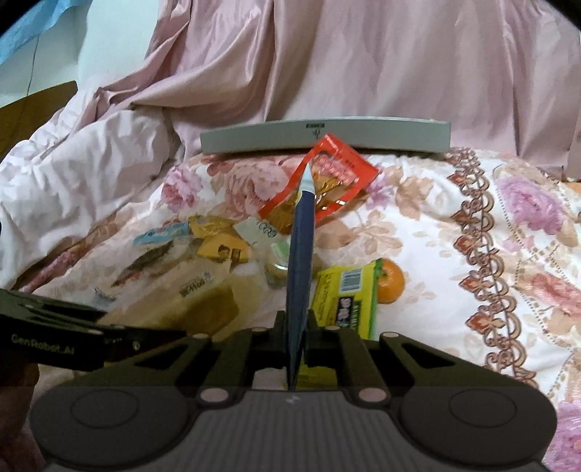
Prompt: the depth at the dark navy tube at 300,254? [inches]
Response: 4.1 inches

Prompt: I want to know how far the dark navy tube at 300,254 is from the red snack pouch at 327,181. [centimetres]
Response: 21.0 centimetres

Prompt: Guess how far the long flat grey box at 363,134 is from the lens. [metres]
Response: 0.281 metres

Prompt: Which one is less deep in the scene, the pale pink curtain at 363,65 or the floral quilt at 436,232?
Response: The floral quilt

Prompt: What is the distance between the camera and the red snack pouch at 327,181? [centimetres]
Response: 29.4 centimetres

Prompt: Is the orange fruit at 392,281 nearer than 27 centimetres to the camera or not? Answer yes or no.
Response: Yes

